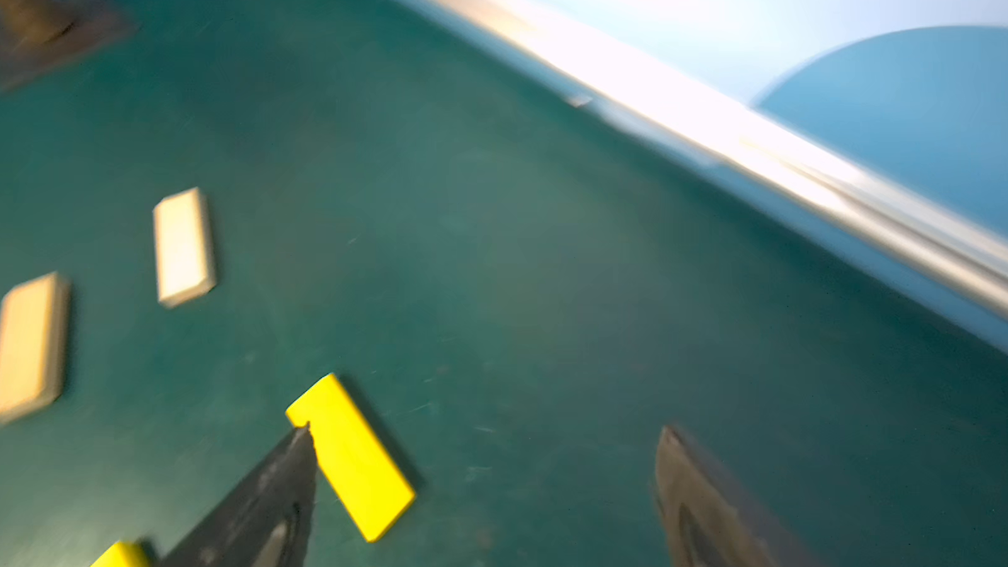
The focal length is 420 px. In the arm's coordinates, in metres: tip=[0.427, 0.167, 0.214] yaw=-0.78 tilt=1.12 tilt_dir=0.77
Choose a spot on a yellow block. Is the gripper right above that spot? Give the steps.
Yellow block: pixel (373, 491)
Spot straight below the gripper: (461, 537)
Offset right in the picture ≈ -0.055 m
Offset up in the picture ≈ 0.022 m
Picture right, in the arm's axes = (cos(yaw), sin(yaw)) = (cos(-0.78), sin(-0.78)) = (0.711, -0.703)
Picture up, in the arm's axes = (-sin(yaw), cos(yaw)) = (0.703, 0.711)
Move = offset right · picture right + offset up · picture up = -0.055 · (0.711, -0.703) + 0.022 · (0.703, 0.711) = (-0.024, 0.054) m
New position = tip + move = (0.427, 0.167) + (-0.024, 0.054) = (0.403, 0.221) m
Distance to move = √((-0.024)² + 0.054²) = 0.059 m
Lined up (within 0.02 m)? 0.059 ≥ 0.02, so no
